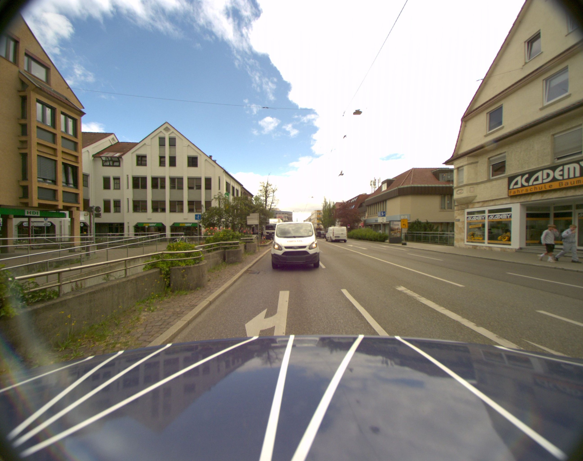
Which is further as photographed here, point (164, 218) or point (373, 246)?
point (164, 218)

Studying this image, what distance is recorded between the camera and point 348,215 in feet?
147

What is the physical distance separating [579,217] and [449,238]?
9.53 metres

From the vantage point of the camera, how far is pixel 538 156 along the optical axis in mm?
11227

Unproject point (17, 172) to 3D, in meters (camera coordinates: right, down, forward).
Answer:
(-15.53, -3.41, 11.57)

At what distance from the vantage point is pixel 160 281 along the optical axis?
4611 mm

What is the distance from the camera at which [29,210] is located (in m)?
13.4

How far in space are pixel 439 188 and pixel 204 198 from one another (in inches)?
1352

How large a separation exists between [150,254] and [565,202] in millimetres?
24093

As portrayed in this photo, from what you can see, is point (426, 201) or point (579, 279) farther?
point (426, 201)

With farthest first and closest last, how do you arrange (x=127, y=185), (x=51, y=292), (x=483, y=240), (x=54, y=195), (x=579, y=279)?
(x=127, y=185) > (x=483, y=240) > (x=54, y=195) > (x=579, y=279) > (x=51, y=292)

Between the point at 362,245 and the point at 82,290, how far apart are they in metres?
21.0

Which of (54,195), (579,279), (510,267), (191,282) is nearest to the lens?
(191,282)

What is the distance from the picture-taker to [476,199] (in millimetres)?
14953

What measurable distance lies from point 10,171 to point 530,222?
102 ft

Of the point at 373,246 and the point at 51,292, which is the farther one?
the point at 373,246

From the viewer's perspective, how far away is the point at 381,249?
17.5 m

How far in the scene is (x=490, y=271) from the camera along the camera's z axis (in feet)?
26.5

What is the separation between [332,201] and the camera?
2985 inches

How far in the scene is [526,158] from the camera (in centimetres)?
1182

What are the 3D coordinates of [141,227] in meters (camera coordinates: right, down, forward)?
(-23.01, -0.83, 31.10)

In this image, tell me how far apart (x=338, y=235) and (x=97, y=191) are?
3431cm

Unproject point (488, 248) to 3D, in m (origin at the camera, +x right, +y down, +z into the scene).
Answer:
(13.43, 1.04, 14.03)
